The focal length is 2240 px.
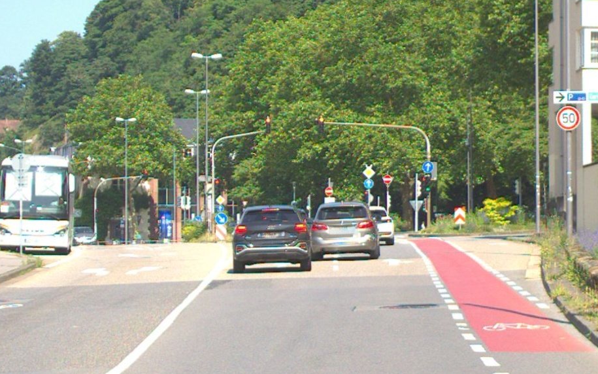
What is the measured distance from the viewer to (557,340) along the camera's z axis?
978 inches

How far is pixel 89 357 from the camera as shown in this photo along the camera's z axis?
23.3m

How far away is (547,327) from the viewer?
1074 inches

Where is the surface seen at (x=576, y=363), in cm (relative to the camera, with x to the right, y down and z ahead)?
(267, 169, 2148)

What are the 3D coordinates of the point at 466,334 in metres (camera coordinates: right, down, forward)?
(1.94, 1.70, 25.86)

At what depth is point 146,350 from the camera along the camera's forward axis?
79.7 ft

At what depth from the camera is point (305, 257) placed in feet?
163

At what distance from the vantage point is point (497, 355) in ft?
75.0

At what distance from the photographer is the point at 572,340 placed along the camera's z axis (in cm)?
2477

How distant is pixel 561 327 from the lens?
89.4 feet

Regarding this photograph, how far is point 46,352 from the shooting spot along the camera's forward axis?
967 inches
